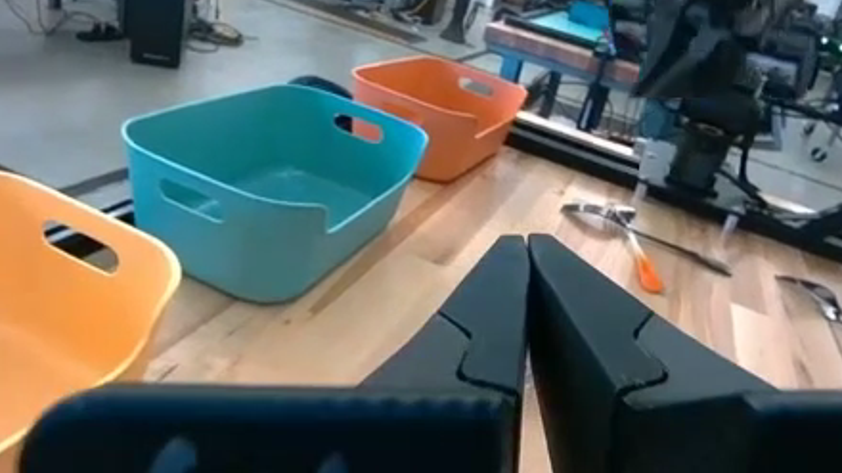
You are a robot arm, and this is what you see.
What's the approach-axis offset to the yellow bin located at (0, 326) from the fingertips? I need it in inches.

Approximately 6.1 inches.

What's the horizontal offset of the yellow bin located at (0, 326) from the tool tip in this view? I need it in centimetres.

From here, 24.1 centimetres to the left.

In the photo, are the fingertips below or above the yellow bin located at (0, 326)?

In the photo, the fingertips are above the yellow bin located at (0, 326).

